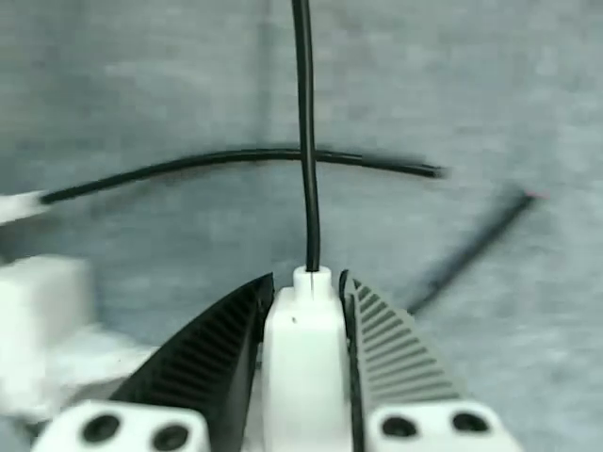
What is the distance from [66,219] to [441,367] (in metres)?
0.133

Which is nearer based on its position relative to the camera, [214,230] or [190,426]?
[190,426]

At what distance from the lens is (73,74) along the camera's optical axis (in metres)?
0.141

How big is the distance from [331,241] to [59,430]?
87 millimetres

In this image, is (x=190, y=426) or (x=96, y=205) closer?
(x=190, y=426)

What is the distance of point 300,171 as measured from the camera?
13.3 centimetres

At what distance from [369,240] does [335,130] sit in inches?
1.40

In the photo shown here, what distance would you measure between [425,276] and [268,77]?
0.078 metres

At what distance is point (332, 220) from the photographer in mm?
134

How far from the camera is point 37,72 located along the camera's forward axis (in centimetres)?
14.3

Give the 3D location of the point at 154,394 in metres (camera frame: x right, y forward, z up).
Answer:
(-0.028, 0.083, -0.032)

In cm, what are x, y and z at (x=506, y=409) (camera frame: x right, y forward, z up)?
(6.5, 13.5, -5.8)

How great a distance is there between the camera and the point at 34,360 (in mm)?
130

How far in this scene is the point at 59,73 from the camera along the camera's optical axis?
14.2 centimetres

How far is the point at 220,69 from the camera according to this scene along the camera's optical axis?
5.18 inches

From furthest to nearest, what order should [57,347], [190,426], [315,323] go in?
[57,347] → [315,323] → [190,426]

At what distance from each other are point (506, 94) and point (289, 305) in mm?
83

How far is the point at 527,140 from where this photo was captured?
119 millimetres

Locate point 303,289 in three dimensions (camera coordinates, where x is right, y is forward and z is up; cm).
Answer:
(0.1, 11.4, -1.7)

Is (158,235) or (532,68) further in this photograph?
(158,235)

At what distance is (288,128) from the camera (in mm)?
131

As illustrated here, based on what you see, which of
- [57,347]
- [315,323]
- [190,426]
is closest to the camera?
[190,426]

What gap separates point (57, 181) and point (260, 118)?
77mm
